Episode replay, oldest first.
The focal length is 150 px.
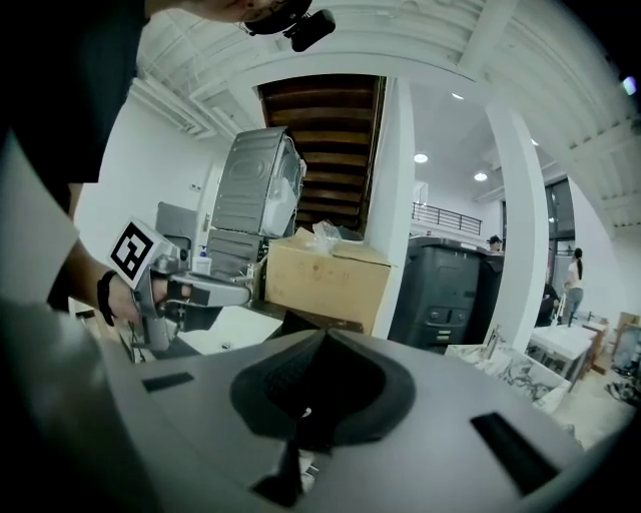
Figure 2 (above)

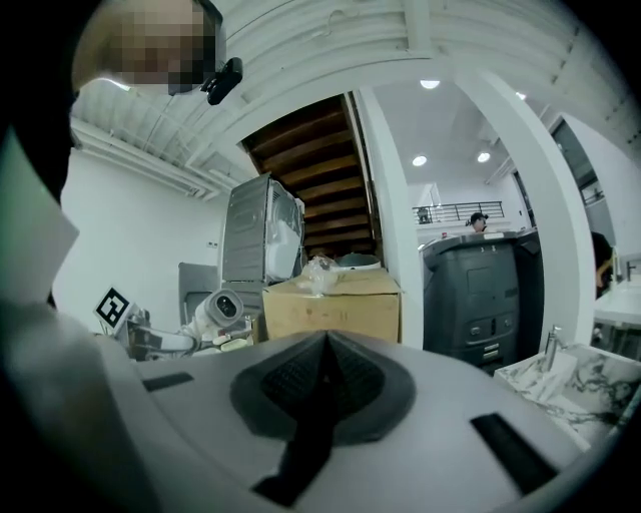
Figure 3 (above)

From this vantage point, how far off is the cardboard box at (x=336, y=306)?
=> 46.4cm.
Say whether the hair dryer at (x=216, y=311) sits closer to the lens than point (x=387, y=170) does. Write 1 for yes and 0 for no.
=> 1
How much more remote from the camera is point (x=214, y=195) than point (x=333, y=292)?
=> Around 158.8cm, I think.
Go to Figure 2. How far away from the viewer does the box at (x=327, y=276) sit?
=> Roughly 58.8cm.
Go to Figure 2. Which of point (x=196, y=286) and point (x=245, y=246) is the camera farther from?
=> Point (x=245, y=246) is farther.
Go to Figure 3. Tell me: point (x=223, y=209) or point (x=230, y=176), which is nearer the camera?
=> I'd say point (x=230, y=176).
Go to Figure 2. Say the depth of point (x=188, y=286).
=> Its depth is about 14.9cm.
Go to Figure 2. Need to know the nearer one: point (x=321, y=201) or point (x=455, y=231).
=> Point (x=321, y=201) is the nearer one.
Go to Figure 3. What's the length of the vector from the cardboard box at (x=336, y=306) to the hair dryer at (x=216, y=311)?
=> My estimate is 34.3cm.
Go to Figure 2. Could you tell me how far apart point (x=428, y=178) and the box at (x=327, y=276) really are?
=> I'd say 530.5cm.
